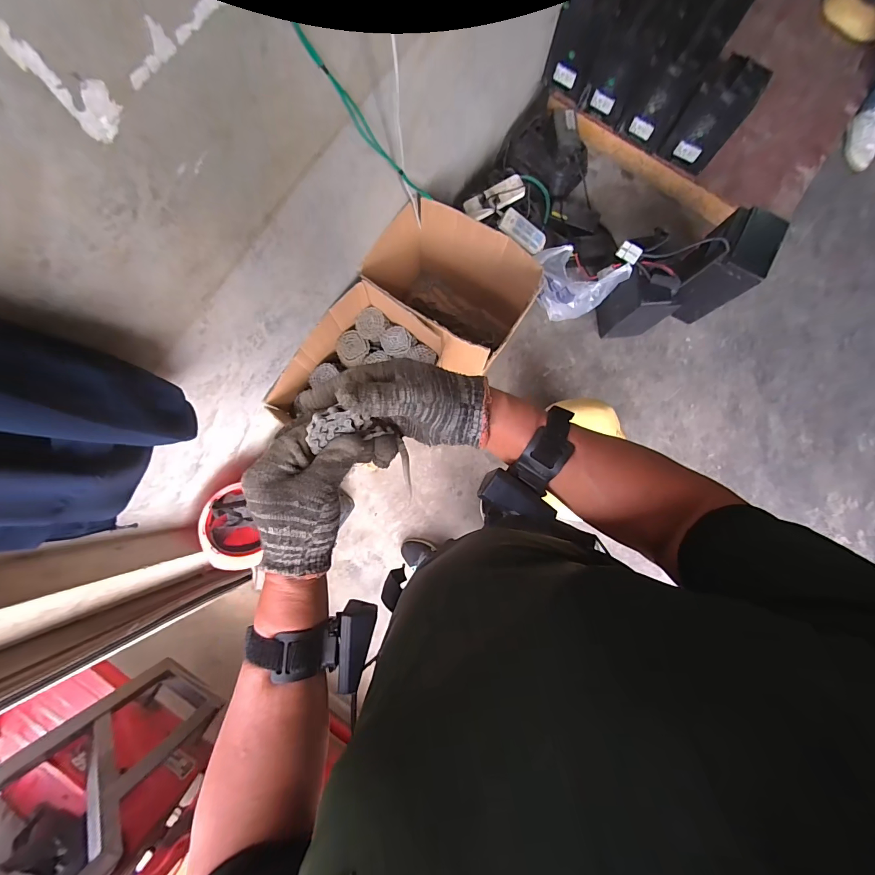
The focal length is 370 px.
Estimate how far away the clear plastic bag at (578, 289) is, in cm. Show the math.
Opposite edges: (541, 269), (632, 269)
Actual size: about 31.4 cm
Size in pixels = 632 - 541 = 91 px
Distance = focal length * actual size / size in pixels = 370 * 31.4 / 91 = 127.7 cm
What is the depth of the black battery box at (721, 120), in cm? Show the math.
Opposite edges: (750, 58), (680, 168)
Actual size: about 43.5 cm
Size in pixels = sqrt((750 - 680)^2 + (168 - 58)^2) = 130 px
Distance = focal length * actual size / size in pixels = 370 * 43.5 / 130 = 123.8 cm
